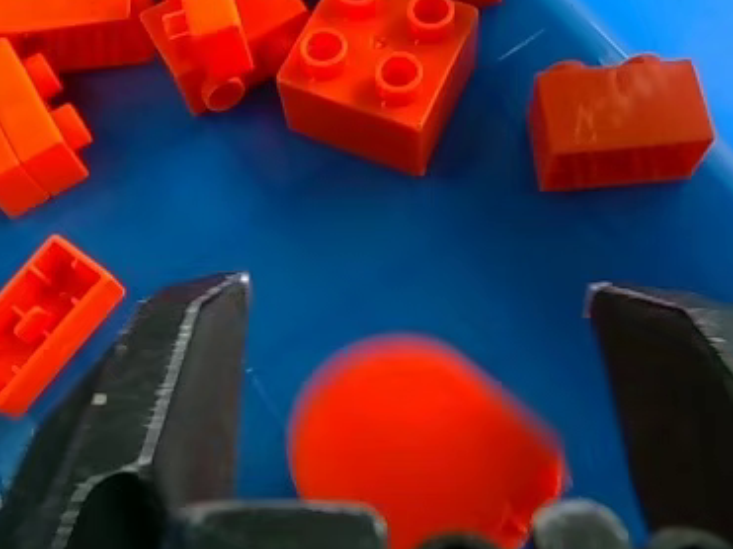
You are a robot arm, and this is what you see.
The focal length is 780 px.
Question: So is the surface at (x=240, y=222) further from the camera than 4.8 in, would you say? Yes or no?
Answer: Yes

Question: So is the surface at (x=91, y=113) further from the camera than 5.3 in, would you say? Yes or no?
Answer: Yes

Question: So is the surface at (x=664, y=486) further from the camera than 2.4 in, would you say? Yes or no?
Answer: Yes

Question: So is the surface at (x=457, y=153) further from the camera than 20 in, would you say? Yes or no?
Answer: No

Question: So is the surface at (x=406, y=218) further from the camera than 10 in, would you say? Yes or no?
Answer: No

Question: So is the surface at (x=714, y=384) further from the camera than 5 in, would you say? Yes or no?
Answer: No

